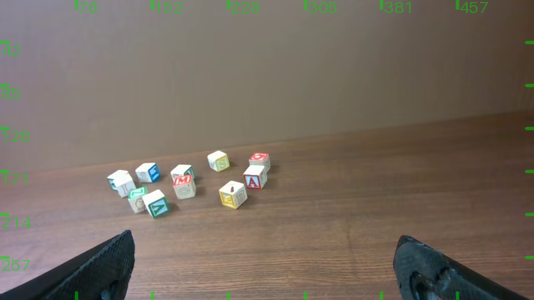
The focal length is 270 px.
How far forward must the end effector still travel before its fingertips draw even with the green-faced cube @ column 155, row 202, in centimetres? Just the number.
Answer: 28.6
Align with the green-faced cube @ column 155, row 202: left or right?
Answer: left
